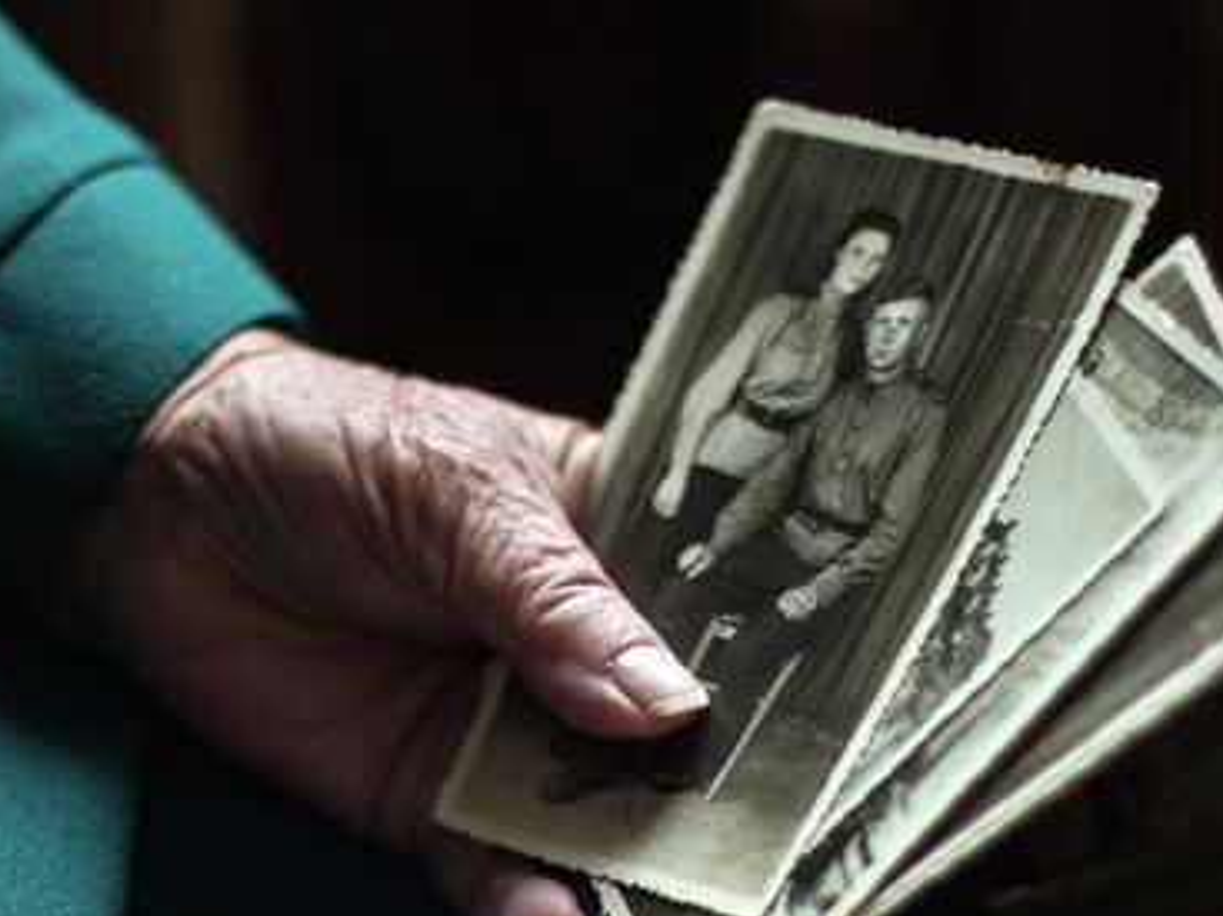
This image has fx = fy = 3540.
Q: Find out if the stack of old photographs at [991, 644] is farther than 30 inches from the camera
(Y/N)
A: N
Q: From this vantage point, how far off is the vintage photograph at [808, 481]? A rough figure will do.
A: Approx. 58 centimetres
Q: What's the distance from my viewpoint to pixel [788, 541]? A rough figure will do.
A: Approx. 58 centimetres
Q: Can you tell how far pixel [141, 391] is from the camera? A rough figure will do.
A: Approx. 61 centimetres
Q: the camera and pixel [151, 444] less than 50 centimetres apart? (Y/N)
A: N
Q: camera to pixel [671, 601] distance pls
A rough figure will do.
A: Approx. 59 centimetres
